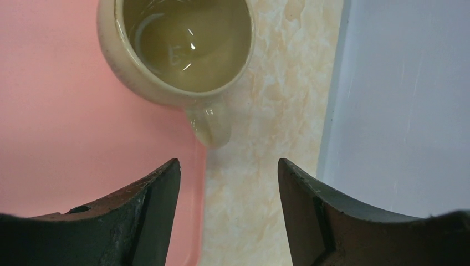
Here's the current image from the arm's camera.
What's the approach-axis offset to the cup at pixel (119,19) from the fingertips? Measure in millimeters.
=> 42 mm forward.
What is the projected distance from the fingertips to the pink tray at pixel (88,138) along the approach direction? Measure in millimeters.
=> Around 47 mm to go.
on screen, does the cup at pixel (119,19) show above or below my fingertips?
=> The cup at pixel (119,19) appears above the fingertips in the shot.
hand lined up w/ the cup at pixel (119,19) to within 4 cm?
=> Nope
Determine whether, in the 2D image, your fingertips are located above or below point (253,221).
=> The fingertips appear above point (253,221) in the 2D image.
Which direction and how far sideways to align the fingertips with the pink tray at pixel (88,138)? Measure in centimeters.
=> Just about 11.9 cm to the left.
